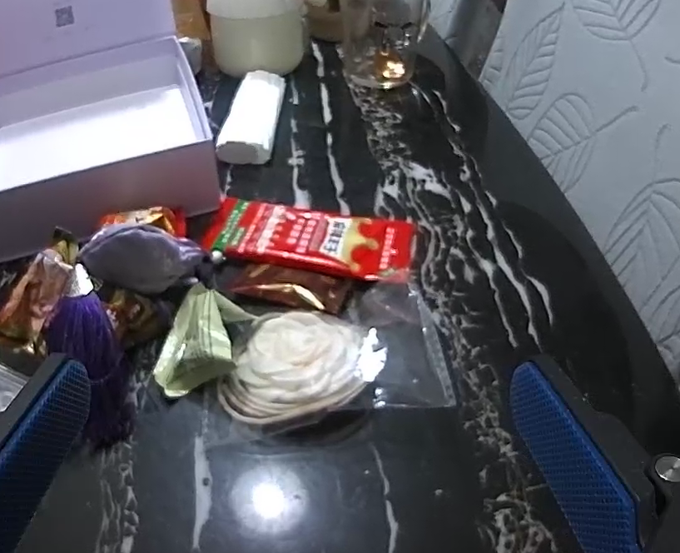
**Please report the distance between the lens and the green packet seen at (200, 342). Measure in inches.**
The depth is 9.6 in.

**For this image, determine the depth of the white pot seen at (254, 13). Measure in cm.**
Estimated at 43.4 cm.

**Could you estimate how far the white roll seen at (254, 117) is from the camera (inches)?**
I'd estimate 16.2 in.

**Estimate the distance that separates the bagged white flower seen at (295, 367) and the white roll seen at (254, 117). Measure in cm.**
I'd say 24.7 cm.

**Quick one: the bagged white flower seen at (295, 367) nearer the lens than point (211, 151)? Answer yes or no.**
Yes.

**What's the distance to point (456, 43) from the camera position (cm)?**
Approximately 64.0 cm.

